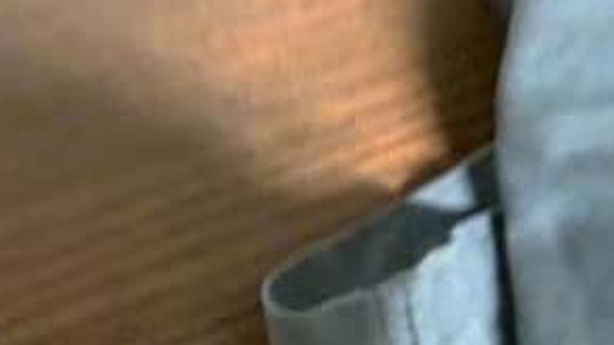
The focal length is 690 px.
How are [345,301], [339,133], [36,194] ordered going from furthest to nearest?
[339,133] → [36,194] → [345,301]

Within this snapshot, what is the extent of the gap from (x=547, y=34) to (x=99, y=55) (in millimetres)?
103

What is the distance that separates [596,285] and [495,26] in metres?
0.09

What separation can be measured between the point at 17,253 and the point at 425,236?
91 mm

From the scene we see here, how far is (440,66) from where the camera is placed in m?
0.19

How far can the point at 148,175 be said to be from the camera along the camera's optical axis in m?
0.16

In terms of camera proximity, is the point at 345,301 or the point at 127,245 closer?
the point at 345,301

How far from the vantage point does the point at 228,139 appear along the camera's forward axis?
0.547 ft

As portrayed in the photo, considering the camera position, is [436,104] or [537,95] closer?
[537,95]

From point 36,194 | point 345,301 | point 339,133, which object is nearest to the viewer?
point 345,301

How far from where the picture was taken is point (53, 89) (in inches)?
6.25

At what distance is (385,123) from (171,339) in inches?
3.01

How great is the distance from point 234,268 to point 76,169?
4.3 centimetres

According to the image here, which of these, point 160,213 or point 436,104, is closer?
point 160,213

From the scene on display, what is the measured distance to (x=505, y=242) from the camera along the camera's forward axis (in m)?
0.16

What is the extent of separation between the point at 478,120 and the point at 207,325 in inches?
3.54

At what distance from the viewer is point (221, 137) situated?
16.6 centimetres

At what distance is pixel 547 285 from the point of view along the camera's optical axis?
0.476ft

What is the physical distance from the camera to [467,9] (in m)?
0.20

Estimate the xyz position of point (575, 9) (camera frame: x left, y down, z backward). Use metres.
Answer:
(-0.057, -0.035, -0.148)

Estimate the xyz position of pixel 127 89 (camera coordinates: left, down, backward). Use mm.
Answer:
(44, -20, -164)

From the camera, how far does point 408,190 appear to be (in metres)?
0.17

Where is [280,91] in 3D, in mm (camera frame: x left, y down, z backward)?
(7, -21, -174)
